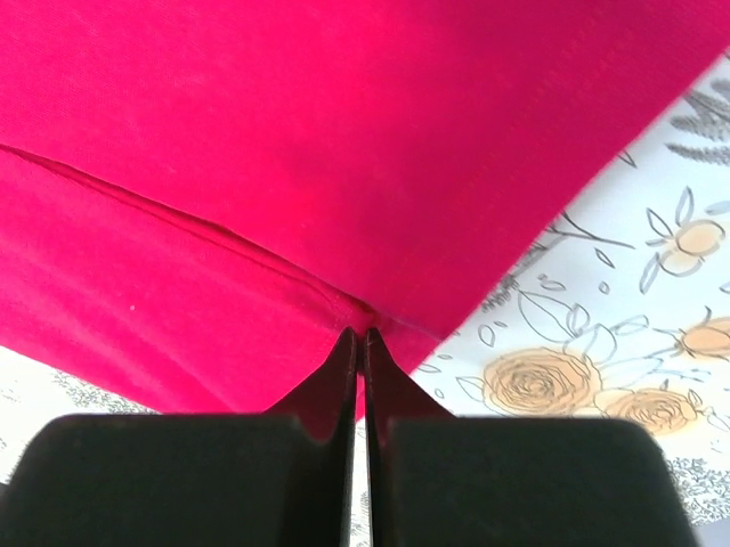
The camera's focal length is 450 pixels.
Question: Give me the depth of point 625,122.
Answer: Approx. 3.9 inches

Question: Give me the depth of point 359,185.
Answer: Approx. 4.7 inches

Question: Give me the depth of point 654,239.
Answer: Approx. 4.6 inches

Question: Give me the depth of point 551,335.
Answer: Approx. 5.7 inches

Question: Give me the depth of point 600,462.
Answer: Approx. 1.2 inches

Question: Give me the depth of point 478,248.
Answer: Approx. 4.9 inches

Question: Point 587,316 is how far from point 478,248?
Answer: Approx. 1.7 inches

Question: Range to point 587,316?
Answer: Approx. 5.4 inches

